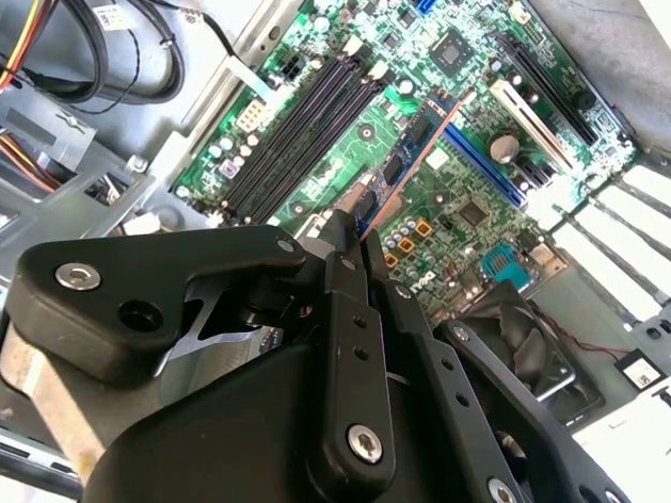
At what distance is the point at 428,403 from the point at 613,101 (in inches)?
11.55

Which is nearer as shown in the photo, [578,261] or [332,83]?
[332,83]

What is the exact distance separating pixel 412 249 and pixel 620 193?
155 millimetres

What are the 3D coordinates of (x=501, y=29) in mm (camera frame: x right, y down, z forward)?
(104, -139, 261)

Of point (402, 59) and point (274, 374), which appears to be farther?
point (402, 59)

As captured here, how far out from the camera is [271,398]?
0.236ft

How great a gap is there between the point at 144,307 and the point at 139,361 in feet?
0.034

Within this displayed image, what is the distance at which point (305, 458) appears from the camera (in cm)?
6.4

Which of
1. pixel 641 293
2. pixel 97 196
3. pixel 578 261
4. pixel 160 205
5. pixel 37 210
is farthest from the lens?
pixel 160 205

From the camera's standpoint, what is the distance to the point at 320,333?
0.092 meters

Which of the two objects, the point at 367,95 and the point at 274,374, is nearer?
the point at 274,374

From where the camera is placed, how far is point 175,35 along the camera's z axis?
265 mm

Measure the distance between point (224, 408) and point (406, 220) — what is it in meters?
0.273

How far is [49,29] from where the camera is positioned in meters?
0.258

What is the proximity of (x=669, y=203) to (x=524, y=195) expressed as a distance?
0.287ft

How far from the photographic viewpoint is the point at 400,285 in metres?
0.128

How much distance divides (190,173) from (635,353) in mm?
296

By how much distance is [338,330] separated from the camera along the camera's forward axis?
85 millimetres

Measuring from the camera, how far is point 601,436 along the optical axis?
0.217 meters

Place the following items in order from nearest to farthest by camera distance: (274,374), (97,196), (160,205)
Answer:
1. (274,374)
2. (97,196)
3. (160,205)

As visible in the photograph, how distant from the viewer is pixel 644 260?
0.857 feet

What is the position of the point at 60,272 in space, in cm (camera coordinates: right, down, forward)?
(-4.6, 0.3, 6.9)

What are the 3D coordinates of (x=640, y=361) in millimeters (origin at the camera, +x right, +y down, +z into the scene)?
(159, 57, 218)
